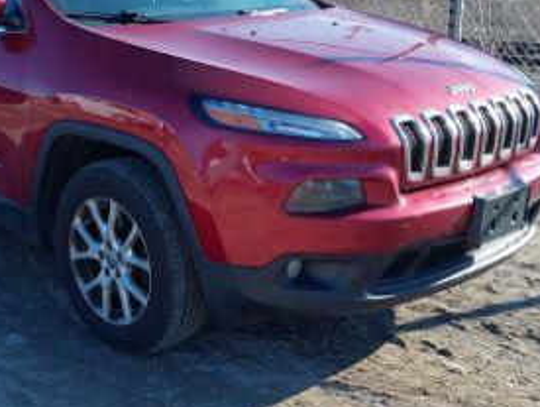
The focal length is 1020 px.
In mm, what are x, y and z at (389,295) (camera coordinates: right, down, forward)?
(417, 325, 3664)

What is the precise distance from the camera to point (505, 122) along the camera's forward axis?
4117 mm

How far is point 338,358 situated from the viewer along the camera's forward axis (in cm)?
419

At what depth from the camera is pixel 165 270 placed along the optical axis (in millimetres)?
3810

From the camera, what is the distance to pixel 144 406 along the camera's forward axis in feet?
12.2

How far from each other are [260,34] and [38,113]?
38.9 inches

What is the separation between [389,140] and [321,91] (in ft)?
0.99

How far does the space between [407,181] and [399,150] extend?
0.12 m

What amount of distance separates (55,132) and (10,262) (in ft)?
4.23

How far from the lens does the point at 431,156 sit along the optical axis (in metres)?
3.72

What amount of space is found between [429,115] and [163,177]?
99 centimetres

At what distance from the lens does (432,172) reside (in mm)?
3745

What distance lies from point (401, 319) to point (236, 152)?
144 cm

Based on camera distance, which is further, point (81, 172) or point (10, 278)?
point (10, 278)

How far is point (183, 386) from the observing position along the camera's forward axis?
12.8 ft

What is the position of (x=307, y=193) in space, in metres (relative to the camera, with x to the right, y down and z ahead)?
(0.12, -0.03, 3.51)

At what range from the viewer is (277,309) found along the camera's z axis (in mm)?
3651

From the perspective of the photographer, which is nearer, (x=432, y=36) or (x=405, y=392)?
(x=405, y=392)

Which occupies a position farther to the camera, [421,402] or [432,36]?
[432,36]

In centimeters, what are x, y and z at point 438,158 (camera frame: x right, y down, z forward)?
(60, -16, 376)

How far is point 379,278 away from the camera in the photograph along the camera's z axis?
3642mm
